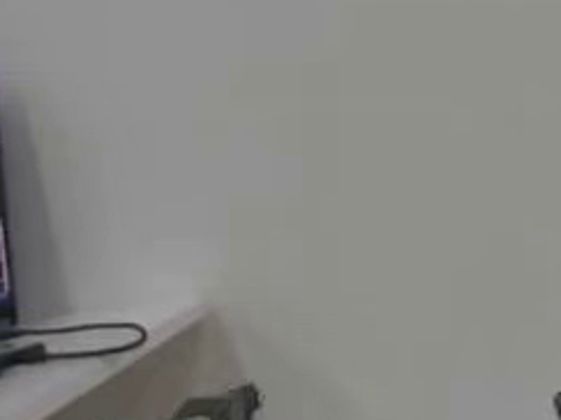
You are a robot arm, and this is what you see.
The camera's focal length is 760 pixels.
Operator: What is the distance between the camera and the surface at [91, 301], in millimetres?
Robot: 795 millimetres
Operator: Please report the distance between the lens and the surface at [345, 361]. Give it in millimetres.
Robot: 712 millimetres
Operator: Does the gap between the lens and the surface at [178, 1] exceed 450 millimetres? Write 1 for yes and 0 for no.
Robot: 1
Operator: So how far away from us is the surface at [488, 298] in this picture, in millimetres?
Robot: 663 millimetres
